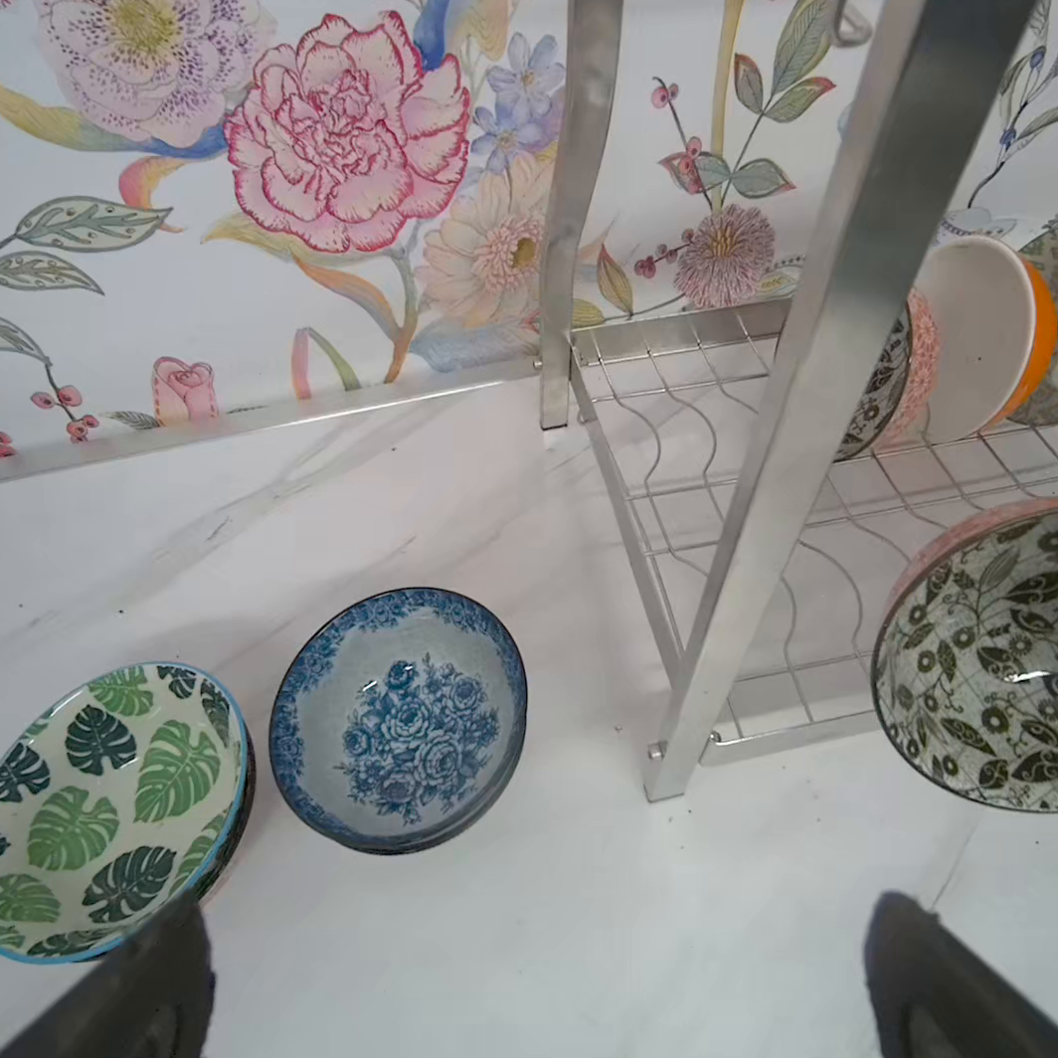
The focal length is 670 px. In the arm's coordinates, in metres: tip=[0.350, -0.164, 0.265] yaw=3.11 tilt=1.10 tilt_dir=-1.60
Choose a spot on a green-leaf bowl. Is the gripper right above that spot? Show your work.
Green-leaf bowl: pixel (102, 810)
Where the gripper would land: (543, 1033)
Error right in the image ≈ -0.215 m
Error up in the image ≈ 0.084 m
Image right, in the arm's axes = (cos(yaw), sin(yaw)) = (cos(3.11), sin(3.11)) = (-1.000, 0.032)
Image up, in the arm's axes = (-sin(yaw), cos(yaw)) = (-0.032, -1.000)
Move = error right × image right + error up × image up = -0.215 × (-1.000, 0.032) + 0.084 × (-0.032, -1.000) = (0.212, -0.091) m
New position = tip + move = (0.350, -0.164) + (0.212, -0.091) = (0.562, -0.255) m
Length of the move = √(0.212² + (-0.091)²) = 0.231 m
Lined up (within 0.02 m)? 0.231 ≥ 0.02, so no
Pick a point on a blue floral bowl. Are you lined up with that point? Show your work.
Blue floral bowl: pixel (399, 721)
Where the gripper would land: (543, 1033)
Error right in the image ≈ -0.074 m
Error up in the image ≈ 0.125 m
Image right, in the arm's axes = (cos(yaw), sin(yaw)) = (cos(3.11), sin(3.11)) = (-1.000, 0.032)
Image up, in the arm's axes = (-sin(yaw), cos(yaw)) = (-0.032, -1.000)
Move = error right × image right + error up × image up = -0.074 × (-1.000, 0.032) + 0.125 × (-0.032, -1.000) = (0.070, -0.127) m
New position = tip + move = (0.350, -0.164) + (0.070, -0.127) = (0.420, -0.291) m
Length of the move = √(0.070² + (-0.127)²) = 0.145 m
Lined up (within 0.02 m)? 0.145 ≥ 0.02, so no
